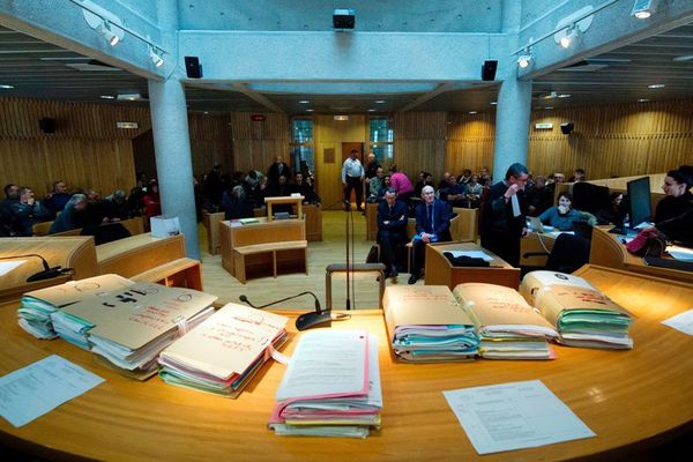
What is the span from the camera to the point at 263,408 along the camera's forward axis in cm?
124

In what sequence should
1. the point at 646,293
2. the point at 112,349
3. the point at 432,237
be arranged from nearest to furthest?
the point at 112,349, the point at 646,293, the point at 432,237

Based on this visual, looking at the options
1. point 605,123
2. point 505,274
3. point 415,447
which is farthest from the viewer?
point 605,123

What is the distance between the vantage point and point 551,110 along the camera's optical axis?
13281 mm

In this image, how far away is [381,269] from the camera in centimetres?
240

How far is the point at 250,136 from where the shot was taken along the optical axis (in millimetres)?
13086

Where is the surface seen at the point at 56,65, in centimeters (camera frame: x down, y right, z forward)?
(-245, -430, 588)

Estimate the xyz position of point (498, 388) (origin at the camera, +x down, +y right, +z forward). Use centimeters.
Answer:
(52, 50, 131)

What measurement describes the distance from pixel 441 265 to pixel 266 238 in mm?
3333

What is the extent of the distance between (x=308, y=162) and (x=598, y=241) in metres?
10.9

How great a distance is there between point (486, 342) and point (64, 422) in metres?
1.39

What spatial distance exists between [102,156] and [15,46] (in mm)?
6703

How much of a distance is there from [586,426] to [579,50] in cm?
508

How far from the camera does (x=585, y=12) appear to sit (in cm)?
457

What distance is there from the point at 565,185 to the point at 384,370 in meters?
8.31

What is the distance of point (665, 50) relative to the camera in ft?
17.2

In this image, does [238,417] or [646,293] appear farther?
[646,293]

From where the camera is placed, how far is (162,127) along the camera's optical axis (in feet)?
21.4

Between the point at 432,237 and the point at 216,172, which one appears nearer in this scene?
the point at 432,237

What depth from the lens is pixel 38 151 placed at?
9.65m

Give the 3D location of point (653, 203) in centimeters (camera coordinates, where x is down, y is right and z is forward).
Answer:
(-39, 438, 568)

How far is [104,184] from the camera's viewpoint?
11039mm

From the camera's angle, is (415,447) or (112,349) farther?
(112,349)
